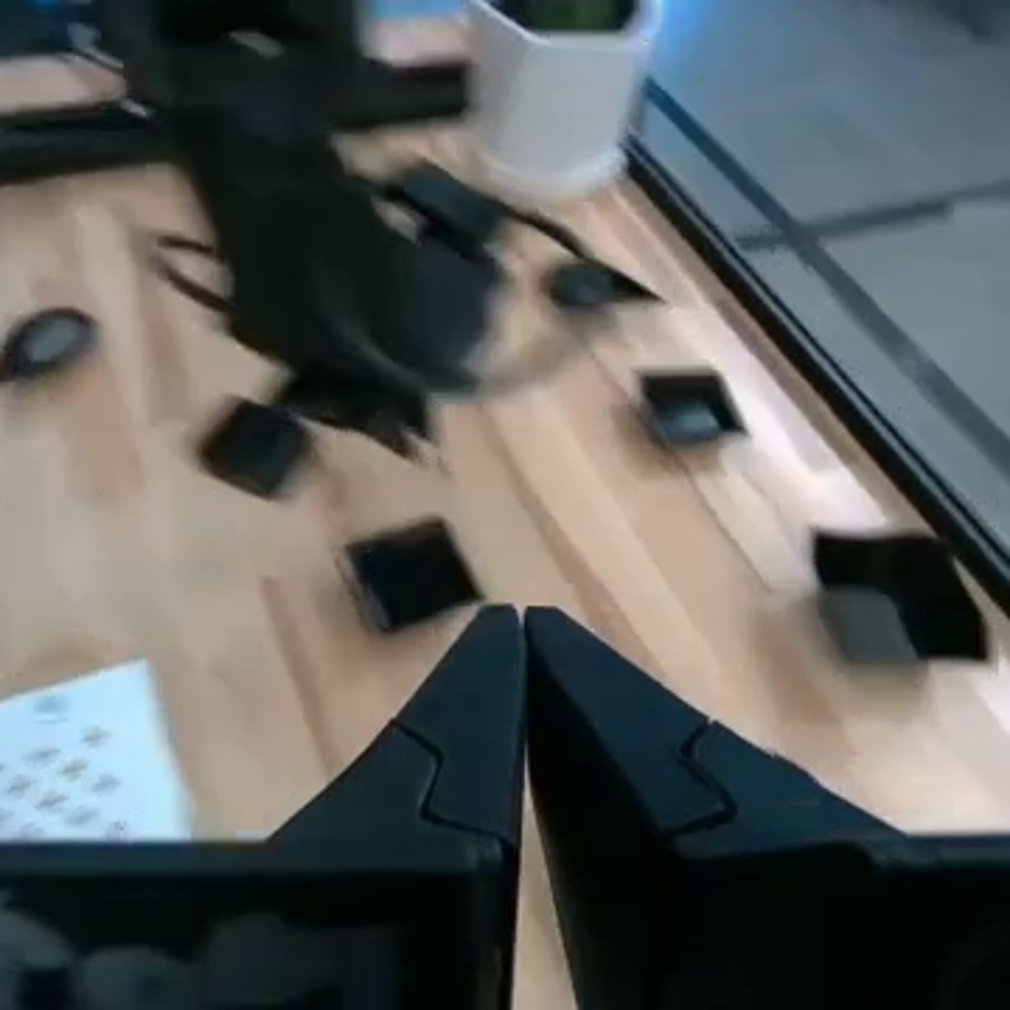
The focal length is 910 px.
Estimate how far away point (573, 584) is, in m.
0.525
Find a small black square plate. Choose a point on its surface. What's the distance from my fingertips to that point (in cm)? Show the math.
Where the fingertips would meet: pixel (545, 655), depth ≈ 10.9 cm
Small black square plate: pixel (408, 565), depth ≈ 51.4 cm
Ahead = object depth − fingertip depth = 51.4 − 10.9 = 40.5 cm
Right of the fingertips ≈ -3.8 cm
Down from the fingertips ≈ 1.8 cm
Total distance = √(ahead² + right² + down²) = √(40.5² + (-3.8)² + 1.8²) = 40.7 cm
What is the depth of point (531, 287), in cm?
68.6
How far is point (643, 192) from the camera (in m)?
0.777
